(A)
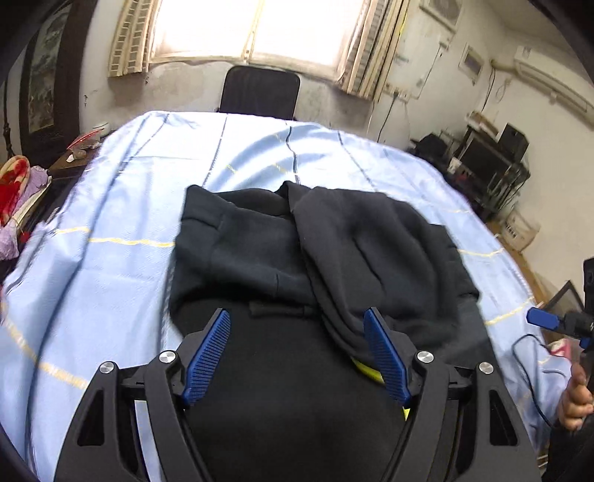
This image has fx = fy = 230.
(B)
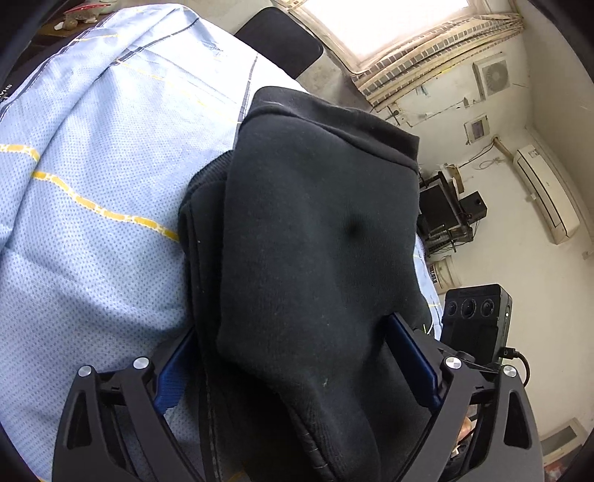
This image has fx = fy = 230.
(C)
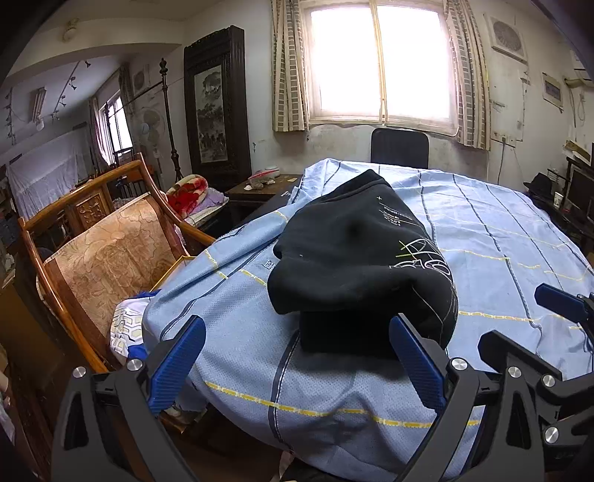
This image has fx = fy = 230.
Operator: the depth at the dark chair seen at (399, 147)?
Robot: The distance from the camera to the dark chair seen at (399, 147) is 55.5 in.
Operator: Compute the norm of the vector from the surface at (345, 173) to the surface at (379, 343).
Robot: Between the surface at (345, 173) and the surface at (379, 343), the distance is 28.5 in.
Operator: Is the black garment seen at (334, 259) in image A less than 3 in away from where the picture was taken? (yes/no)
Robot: no
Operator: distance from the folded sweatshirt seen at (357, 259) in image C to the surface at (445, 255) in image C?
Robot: The actual distance between the folded sweatshirt seen at (357, 259) in image C and the surface at (445, 255) in image C is close to 9.3 in.
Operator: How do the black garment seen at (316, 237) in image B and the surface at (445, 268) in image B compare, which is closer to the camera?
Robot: Out of the black garment seen at (316, 237) in image B and the surface at (445, 268) in image B, closest to the camera is the black garment seen at (316, 237) in image B.
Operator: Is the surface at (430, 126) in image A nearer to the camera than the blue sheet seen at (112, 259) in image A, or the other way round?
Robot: Between the blue sheet seen at (112, 259) in image A and the surface at (430, 126) in image A, the lens is nearest to the blue sheet seen at (112, 259) in image A.
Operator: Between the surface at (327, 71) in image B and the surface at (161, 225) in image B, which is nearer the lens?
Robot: Looking at the surface at (161, 225) in image B and the surface at (327, 71) in image B, the camera sits closer to the surface at (161, 225) in image B.
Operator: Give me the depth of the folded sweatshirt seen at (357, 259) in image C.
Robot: The folded sweatshirt seen at (357, 259) in image C sits 9.0 in from the camera.
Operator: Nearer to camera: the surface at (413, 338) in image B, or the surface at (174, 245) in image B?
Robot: Of the surface at (413, 338) in image B and the surface at (174, 245) in image B, the one in front from the camera's view is the surface at (413, 338) in image B.
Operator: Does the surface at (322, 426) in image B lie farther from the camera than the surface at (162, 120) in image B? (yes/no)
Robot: no
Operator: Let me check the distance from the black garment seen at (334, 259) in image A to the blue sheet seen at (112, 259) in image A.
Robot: The actual distance between the black garment seen at (334, 259) in image A and the blue sheet seen at (112, 259) in image A is close to 8.5 in.
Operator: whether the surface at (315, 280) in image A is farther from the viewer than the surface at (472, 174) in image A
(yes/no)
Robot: no
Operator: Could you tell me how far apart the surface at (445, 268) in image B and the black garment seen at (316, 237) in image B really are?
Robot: Measured point to point, the surface at (445, 268) in image B and the black garment seen at (316, 237) in image B are 67.1 in apart.
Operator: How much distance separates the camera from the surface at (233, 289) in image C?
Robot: The depth at the surface at (233, 289) in image C is 11.9 in.
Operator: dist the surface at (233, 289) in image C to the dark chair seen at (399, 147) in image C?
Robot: A straight line from the surface at (233, 289) in image C to the dark chair seen at (399, 147) in image C would be 62.9 in long.
